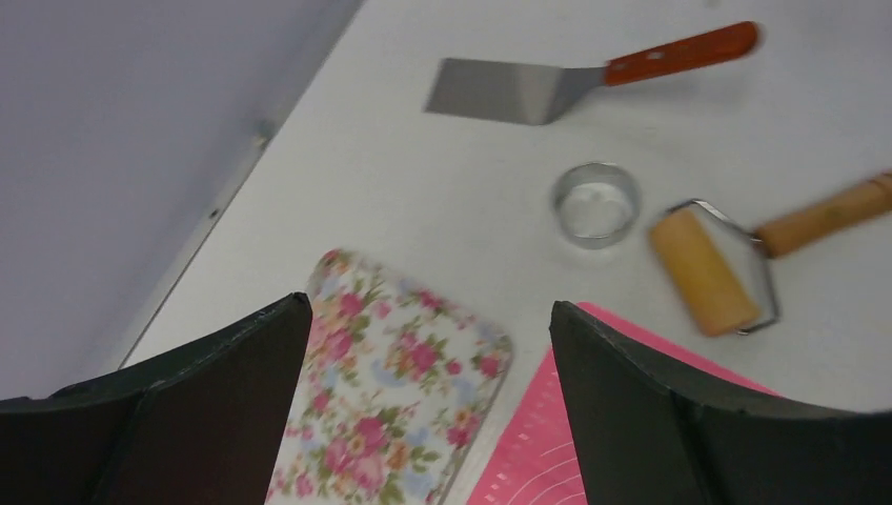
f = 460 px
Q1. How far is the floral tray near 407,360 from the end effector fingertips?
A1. 280 millimeters

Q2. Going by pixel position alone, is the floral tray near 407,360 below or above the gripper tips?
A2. below

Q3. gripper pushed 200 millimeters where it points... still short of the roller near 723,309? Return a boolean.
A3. false

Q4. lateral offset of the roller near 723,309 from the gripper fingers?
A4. right by 208 millimeters

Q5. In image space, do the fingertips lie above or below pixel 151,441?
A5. above

